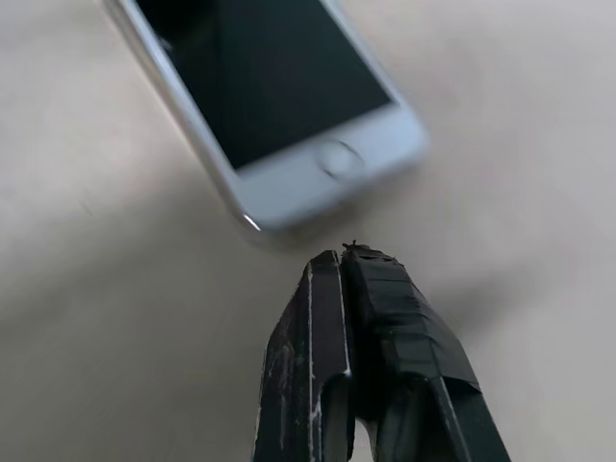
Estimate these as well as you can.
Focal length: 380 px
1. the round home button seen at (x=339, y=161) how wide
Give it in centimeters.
about 1.2 centimeters
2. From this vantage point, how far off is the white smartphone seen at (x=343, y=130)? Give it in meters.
about 0.106 meters
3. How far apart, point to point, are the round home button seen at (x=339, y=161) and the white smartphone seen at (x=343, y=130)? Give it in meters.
about 0.009 meters
